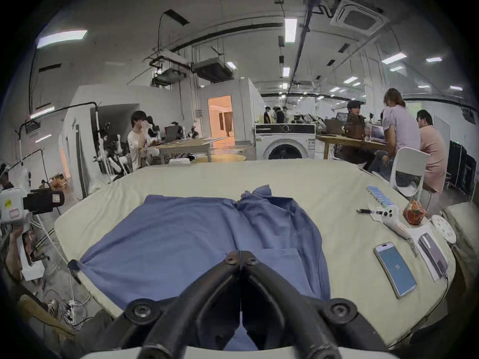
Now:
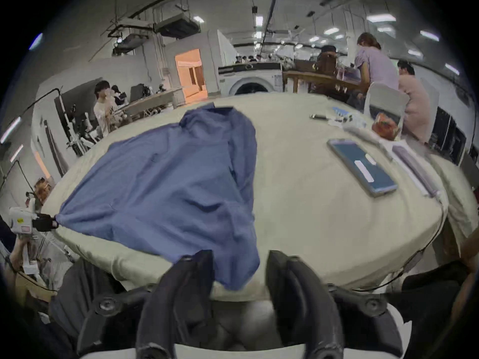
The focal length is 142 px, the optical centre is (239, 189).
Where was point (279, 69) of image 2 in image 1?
[313, 132]
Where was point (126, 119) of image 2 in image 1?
[158, 157]
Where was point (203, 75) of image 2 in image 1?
[231, 121]
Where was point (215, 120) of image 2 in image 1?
[279, 215]
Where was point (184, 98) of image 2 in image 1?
[212, 142]
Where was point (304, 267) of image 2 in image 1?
on the gripper
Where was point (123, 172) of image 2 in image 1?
[180, 258]
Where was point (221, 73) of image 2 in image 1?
[258, 132]
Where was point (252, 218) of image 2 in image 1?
hidden
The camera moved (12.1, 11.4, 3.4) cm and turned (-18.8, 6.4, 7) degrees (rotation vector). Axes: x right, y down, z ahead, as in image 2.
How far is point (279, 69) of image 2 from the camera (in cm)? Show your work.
Same point in image 1: (313, 132)
Lens distortion: too large to triangulate
Estimated depth ≈ 93.5 cm
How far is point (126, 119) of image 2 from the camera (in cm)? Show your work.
Same point in image 1: (158, 157)
Lens distortion: too large to triangulate
Estimated depth ≈ 131.7 cm
